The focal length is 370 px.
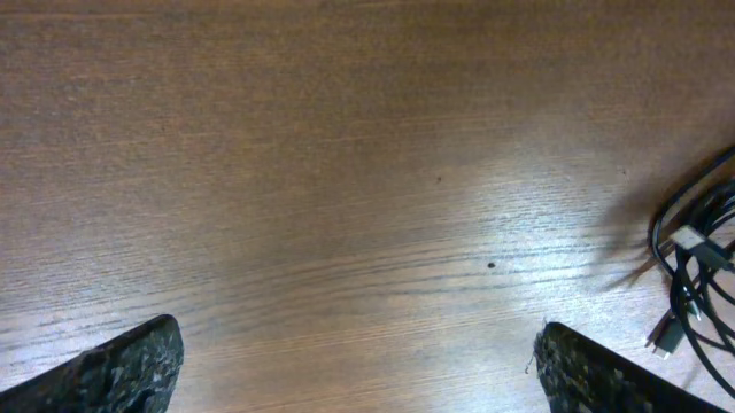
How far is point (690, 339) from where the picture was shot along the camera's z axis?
0.858 ft

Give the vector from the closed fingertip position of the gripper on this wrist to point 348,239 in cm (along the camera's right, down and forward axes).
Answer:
(-1.0, -1.6, 11.5)

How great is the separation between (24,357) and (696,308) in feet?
1.401

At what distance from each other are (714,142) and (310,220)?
0.250 metres

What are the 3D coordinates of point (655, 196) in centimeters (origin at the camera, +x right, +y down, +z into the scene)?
(18.1, -0.7, 23.3)

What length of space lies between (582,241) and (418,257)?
108mm

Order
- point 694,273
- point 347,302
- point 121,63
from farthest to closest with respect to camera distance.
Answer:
1. point 694,273
2. point 347,302
3. point 121,63

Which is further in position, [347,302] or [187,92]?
[347,302]

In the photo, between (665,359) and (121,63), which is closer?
(121,63)

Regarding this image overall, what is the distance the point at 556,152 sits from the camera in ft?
0.697

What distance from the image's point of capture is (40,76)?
161 mm

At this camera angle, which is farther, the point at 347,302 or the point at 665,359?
the point at 665,359

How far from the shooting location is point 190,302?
20.8 centimetres

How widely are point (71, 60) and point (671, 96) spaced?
0.307m

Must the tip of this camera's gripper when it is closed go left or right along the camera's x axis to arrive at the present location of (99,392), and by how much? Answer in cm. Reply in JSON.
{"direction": "left", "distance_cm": 4.7}

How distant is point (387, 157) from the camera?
0.198 m

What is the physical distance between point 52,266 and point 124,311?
4.1 centimetres

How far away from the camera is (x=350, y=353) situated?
238mm

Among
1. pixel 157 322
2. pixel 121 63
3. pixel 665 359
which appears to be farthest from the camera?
pixel 665 359

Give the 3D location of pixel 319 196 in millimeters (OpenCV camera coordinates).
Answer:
(-26, -6, 199)

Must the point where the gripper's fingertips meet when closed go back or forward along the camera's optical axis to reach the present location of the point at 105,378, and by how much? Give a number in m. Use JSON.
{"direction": "back", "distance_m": 0.029}

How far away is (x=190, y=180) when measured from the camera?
186 mm

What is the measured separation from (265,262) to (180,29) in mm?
120

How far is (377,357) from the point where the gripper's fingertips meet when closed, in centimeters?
16.0

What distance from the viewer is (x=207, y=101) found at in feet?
0.573

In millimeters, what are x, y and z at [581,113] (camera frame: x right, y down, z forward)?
(119, -53, 207)

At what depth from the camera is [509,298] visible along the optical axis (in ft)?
0.796
